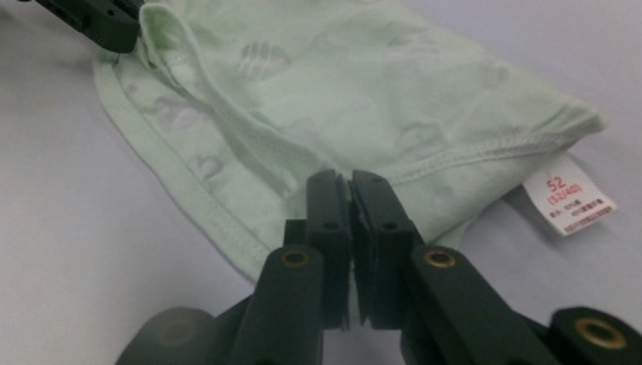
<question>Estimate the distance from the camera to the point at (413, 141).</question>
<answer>107 mm</answer>
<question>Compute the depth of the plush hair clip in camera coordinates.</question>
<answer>not in this picture</answer>
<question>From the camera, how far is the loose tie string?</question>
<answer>no loose tie string in this image</answer>
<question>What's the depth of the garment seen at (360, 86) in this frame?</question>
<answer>136 mm</answer>
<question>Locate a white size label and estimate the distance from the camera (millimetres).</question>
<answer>(569, 196), 124 mm</answer>
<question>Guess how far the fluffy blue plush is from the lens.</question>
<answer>fluffy blue plush not visible</answer>
